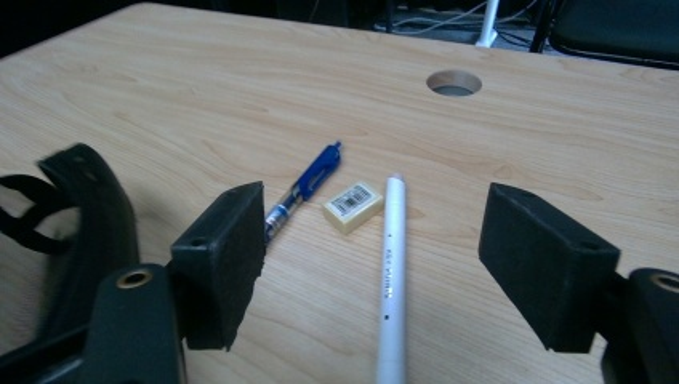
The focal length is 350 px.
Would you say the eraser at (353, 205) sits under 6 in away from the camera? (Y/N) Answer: N
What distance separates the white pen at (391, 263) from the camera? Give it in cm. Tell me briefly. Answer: Relative to the camera, the white pen at (391, 263) sits at a depth of 18.2 cm.
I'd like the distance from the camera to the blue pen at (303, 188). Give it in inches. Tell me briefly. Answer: In this image, the depth of the blue pen at (303, 188) is roughly 9.0 in.
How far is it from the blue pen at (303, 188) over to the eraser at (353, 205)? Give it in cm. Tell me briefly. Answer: The blue pen at (303, 188) and the eraser at (353, 205) are 3.8 cm apart.
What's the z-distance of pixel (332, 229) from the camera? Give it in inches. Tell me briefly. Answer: The estimated depth of pixel (332, 229) from the camera is 8.5 in.
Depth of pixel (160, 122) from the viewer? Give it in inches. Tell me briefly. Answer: Pixel (160, 122) is at a depth of 12.5 in.
